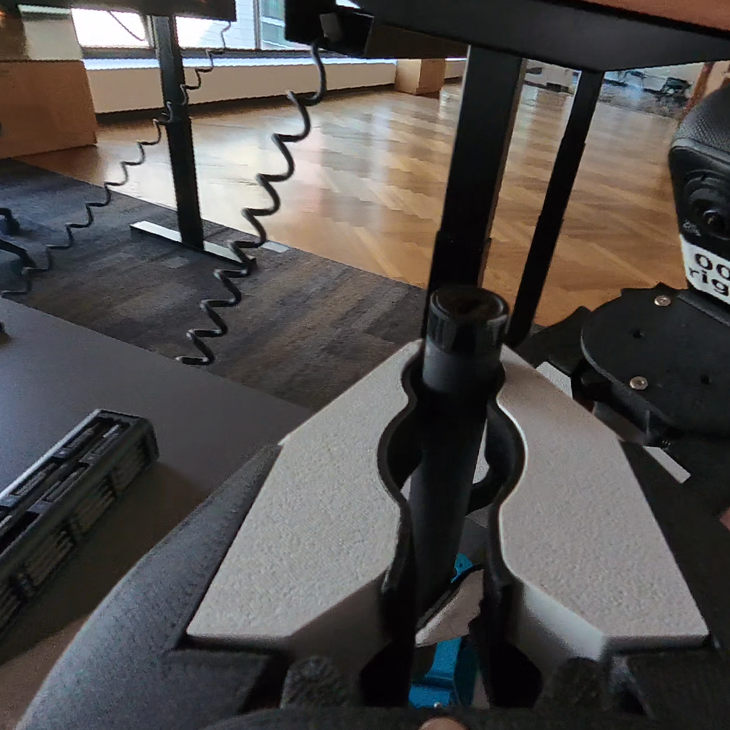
<question>Which is more close to camera, the spot at (550, 243) or the black pen-shaped screwdriver at (444, 448)?</question>
<answer>The black pen-shaped screwdriver at (444, 448).</answer>
<question>If you stretched a string from the spot at (393, 561) straight to the black pen-shaped screwdriver at (444, 448), how long would it be? No need to be exact.</question>
<answer>5 centimetres.</answer>
<question>is the spot at (52, 234) nearer to camera compared to the spot at (714, 6)
Return a boolean.</question>
<answer>False</answer>
<question>the spot at (432, 345) further from lens than the spot at (27, 96)
Return a boolean.</question>
<answer>False</answer>
